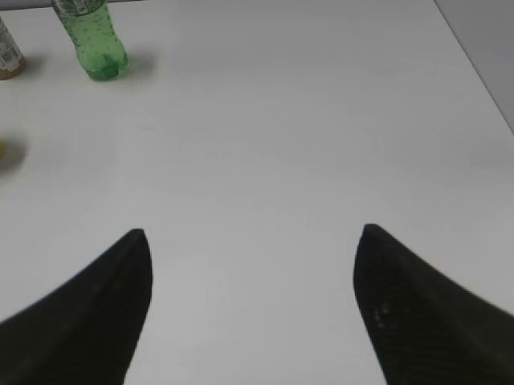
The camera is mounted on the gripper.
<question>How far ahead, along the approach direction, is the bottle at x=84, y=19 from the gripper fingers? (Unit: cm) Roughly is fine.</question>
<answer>39 cm in the pointing direction.</answer>
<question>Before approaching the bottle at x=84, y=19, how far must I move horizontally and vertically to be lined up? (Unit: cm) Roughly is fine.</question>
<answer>Shift 18 cm to the left and 5 cm up.</answer>
